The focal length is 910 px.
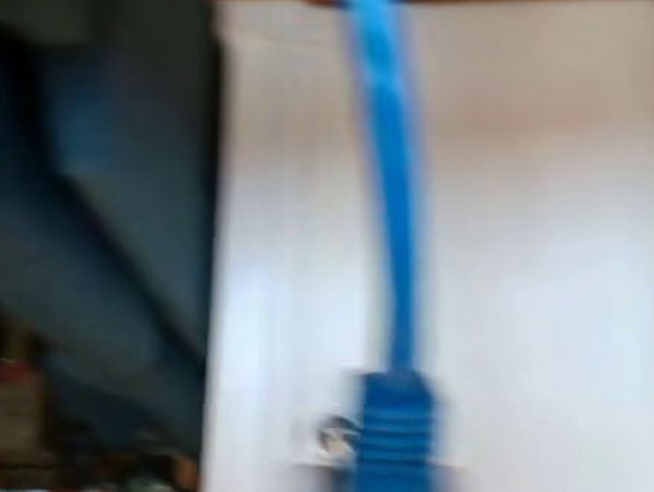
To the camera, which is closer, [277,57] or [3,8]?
[3,8]

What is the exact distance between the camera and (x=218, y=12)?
6.294 ft

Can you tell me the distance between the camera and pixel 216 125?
181.9 centimetres

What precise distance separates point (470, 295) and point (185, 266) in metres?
0.525

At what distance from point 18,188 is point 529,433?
0.966 meters

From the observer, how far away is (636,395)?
1579 mm

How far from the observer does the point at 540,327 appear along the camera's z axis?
163.6 cm

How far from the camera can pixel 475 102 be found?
1810 millimetres

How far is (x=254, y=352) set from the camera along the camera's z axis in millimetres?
1661

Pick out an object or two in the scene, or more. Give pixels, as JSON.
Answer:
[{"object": "cable", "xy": [391, 194]}, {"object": "blue plug boot", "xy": [394, 479]}]

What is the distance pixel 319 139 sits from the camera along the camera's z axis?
1.801 meters

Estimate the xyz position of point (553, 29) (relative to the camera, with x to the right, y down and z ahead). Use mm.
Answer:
(453, -433, 1860)

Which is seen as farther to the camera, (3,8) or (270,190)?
(270,190)

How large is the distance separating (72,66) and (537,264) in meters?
0.928

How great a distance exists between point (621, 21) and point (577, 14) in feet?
0.287

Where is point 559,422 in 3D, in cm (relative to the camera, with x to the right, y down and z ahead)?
(40.2, 30.6, 157.7)

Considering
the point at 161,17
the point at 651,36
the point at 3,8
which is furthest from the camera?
the point at 651,36

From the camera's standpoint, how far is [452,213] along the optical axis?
5.666 feet
